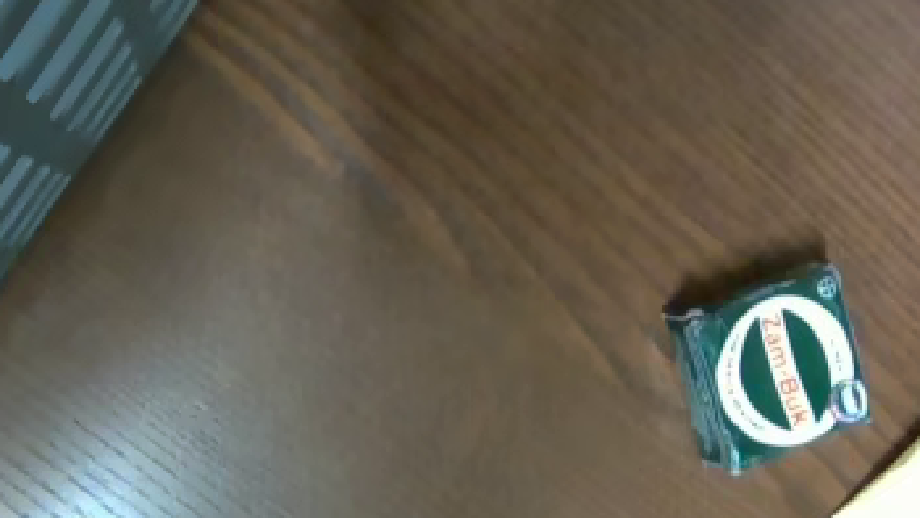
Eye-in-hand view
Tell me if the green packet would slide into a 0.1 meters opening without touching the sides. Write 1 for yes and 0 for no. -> 1
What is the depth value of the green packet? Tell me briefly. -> Maybe 0.315 meters.
